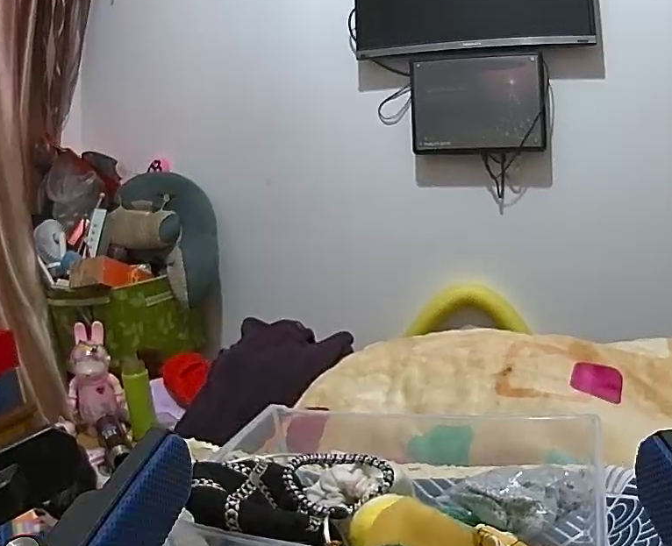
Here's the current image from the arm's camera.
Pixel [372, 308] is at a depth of 70.1 inches.
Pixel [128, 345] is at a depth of 63.5 inches.
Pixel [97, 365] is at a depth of 44.3 inches.
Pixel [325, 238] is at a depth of 71.0 inches.
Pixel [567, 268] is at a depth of 59.3 inches.
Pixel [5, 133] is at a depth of 65.5 inches.
